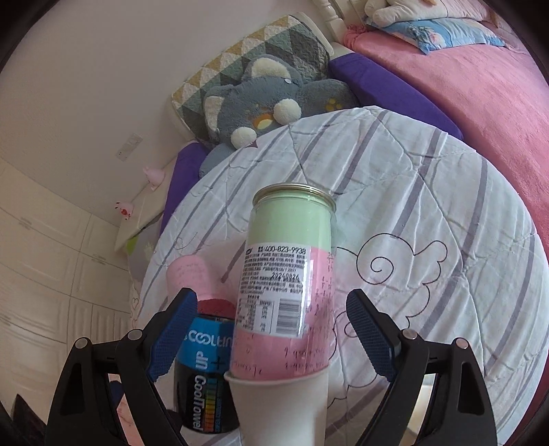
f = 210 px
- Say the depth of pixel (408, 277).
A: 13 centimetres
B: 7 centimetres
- A: 13 centimetres
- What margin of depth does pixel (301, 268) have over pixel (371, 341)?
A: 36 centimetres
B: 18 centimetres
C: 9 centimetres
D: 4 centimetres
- D: 4 centimetres
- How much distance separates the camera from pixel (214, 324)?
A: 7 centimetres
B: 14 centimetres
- B: 14 centimetres
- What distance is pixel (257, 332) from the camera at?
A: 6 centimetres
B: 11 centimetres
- B: 11 centimetres
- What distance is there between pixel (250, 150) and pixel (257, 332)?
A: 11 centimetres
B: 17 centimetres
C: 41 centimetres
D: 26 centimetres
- D: 26 centimetres
